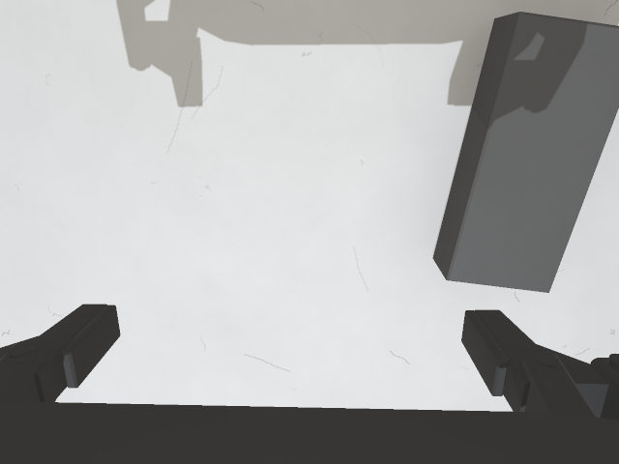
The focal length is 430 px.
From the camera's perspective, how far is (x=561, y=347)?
220mm

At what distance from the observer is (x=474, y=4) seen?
0.165m

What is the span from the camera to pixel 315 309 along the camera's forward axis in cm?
21.4

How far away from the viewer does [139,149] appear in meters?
0.186

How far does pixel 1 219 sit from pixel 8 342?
7.0 centimetres

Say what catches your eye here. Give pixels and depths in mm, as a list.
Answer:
- block [529,150]: 160 mm

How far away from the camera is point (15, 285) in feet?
0.693

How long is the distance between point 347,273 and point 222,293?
0.062m

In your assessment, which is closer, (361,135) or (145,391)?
(361,135)

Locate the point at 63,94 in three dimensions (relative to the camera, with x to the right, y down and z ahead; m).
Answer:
(-0.103, -0.058, 0.178)

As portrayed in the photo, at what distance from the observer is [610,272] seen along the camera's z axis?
0.672ft

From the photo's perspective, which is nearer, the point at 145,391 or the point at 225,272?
the point at 225,272

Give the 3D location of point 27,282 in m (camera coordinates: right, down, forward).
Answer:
(-0.139, 0.025, 0.211)

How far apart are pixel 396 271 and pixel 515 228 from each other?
57mm

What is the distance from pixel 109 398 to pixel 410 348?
0.166 m

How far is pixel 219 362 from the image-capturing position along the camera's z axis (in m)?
0.226

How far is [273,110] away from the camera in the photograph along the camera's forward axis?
0.590 ft

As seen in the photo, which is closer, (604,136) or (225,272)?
(604,136)
